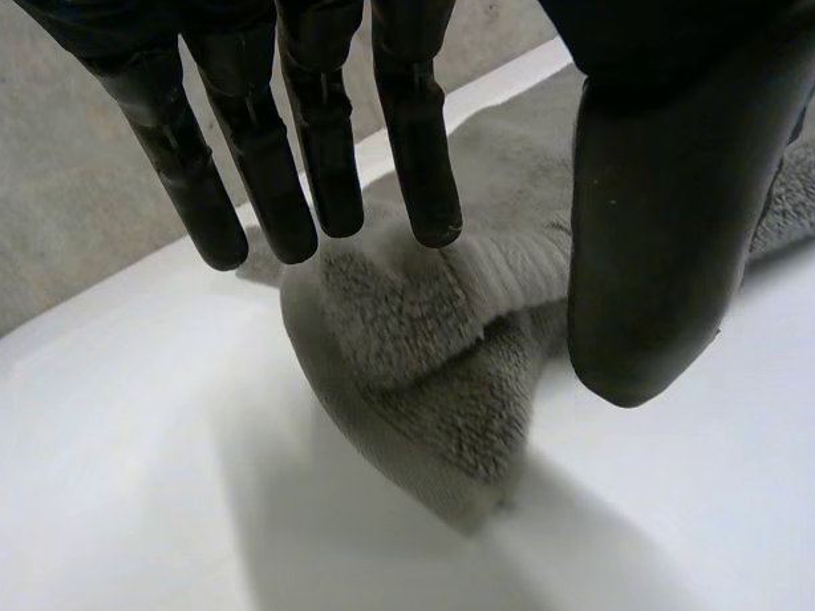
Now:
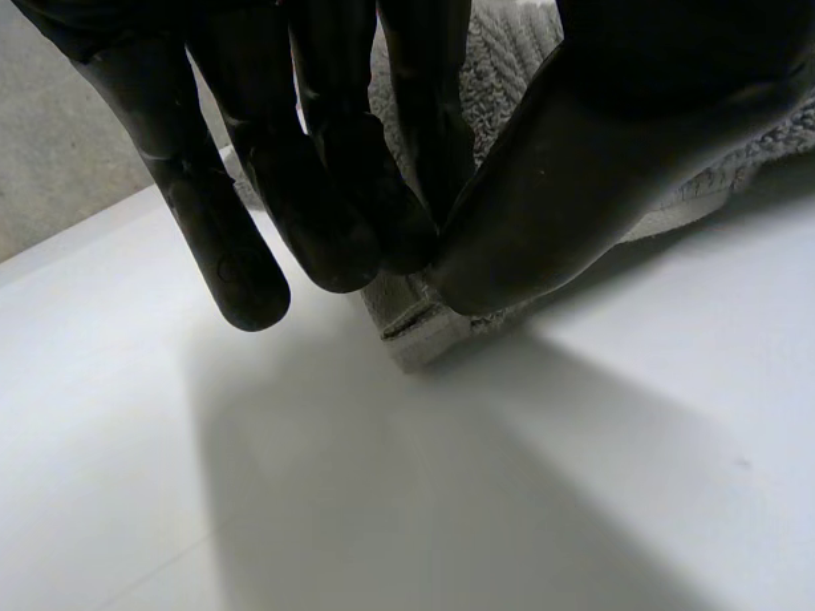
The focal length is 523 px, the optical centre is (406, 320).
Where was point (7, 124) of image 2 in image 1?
[50, 195]
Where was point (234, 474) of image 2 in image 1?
[247, 506]
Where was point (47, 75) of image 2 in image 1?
[85, 153]
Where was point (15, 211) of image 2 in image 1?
[53, 269]
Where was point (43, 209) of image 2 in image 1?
[77, 266]
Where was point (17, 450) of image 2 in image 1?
[86, 488]
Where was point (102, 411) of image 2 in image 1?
[149, 457]
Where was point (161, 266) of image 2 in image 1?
[186, 331]
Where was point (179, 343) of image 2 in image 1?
[205, 403]
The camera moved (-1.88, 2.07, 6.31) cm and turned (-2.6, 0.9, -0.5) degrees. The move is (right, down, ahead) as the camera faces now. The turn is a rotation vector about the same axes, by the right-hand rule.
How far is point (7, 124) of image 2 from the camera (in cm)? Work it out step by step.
Match in image 1: (50, 195)
Lens distortion: small
With the camera's turn undone = (50, 195) rotated by (2.6, -0.9, 0.5) degrees = (35, 165)
Shift in y = 165 - 124 = 41 px
Pixels from centre = 165 - 320 = -155 px
Depth = (focal length * move down - pixels from centre * move ahead) / shift = (523 * 2.07 - (-155) * 6.31) / 41 = (1082.61 - (-978.05)) / 41 = 2060.66 / 41 = 50.3 cm
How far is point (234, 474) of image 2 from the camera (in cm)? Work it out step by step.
Match in image 1: (247, 506)
Lens distortion: small
With the camera's turn undone = (247, 506) rotated by (2.6, -0.9, 0.5) degrees = (239, 479)
Shift in x = 239 - 234 = 5 px, too small to triangulate
Depth ~ 13.4 cm
